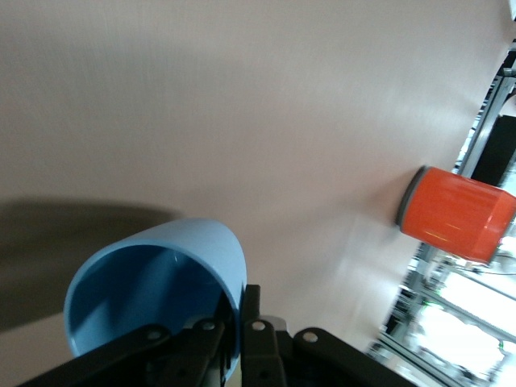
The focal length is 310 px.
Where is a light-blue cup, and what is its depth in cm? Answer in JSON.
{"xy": [165, 276], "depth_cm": 20.6}
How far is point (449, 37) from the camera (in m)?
0.50
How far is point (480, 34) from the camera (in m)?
0.62
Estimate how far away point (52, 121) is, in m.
0.15
